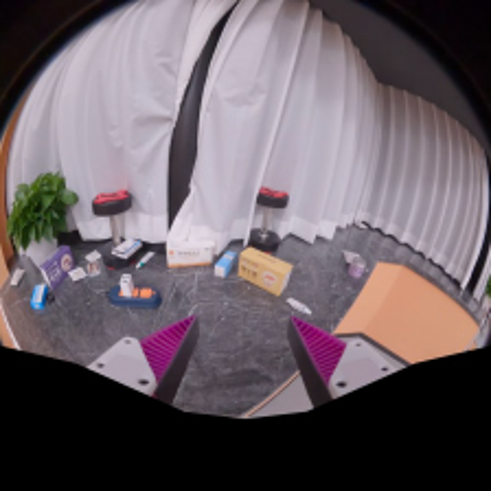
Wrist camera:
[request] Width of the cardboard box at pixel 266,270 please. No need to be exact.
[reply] Approx. 11 centimeters
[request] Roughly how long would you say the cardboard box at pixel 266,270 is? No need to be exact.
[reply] Approx. 18 centimeters
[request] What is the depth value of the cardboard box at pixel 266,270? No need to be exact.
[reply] Approx. 62 centimeters
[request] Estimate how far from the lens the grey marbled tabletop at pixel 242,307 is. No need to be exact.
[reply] Approx. 57 centimeters
